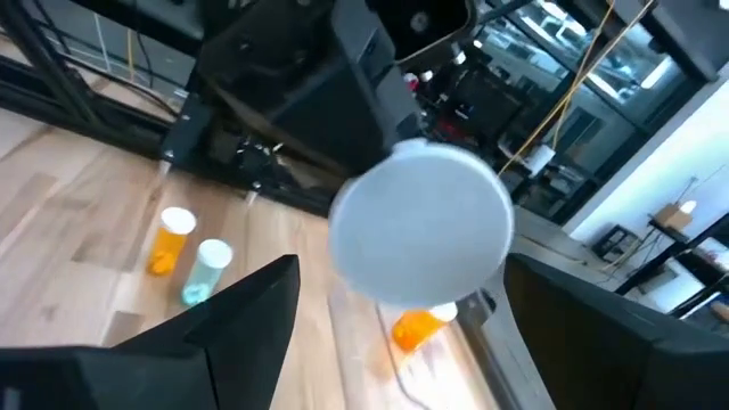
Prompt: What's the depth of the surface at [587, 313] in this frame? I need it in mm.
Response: 72

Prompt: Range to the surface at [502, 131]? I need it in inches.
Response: 89.2

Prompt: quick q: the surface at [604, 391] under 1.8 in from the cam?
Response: No.

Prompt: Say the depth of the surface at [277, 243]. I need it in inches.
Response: 17.2

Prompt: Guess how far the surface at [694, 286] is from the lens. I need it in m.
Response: 3.061

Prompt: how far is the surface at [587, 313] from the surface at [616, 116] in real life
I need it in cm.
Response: 500.5

